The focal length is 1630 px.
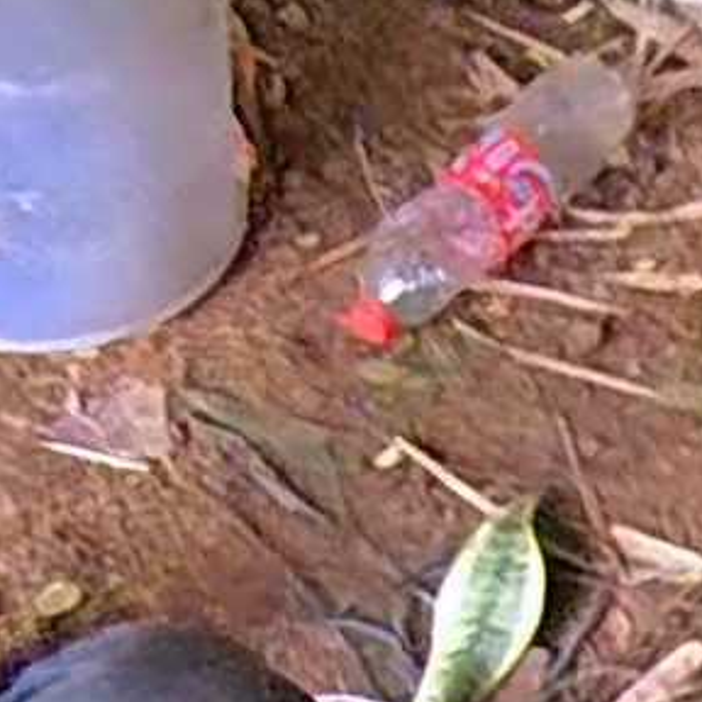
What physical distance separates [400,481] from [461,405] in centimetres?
7.8

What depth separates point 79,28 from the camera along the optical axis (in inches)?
42.38

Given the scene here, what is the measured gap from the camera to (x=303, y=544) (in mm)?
1099

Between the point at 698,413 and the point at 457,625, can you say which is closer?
the point at 457,625

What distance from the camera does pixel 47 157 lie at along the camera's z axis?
112.1cm

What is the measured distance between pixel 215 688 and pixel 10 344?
2.570ft

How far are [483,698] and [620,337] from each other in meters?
0.347

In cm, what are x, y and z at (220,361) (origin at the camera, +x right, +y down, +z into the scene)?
(-9.7, 0.8, 121.2)

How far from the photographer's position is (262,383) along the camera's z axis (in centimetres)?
119.1

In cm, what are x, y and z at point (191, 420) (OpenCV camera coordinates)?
(-11.5, 5.0, 117.6)

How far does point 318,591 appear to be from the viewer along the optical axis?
1.067 metres

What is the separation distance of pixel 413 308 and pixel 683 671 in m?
0.351

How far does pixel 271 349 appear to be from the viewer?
120.6cm

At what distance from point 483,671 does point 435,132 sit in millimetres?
579

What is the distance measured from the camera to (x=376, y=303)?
121.5 cm

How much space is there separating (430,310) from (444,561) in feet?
0.730

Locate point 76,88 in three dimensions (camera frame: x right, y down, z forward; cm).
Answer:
(-18.3, -17.4, 109.3)

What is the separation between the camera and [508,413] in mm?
1163

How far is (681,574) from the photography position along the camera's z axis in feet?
3.502

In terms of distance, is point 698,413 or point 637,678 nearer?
point 637,678
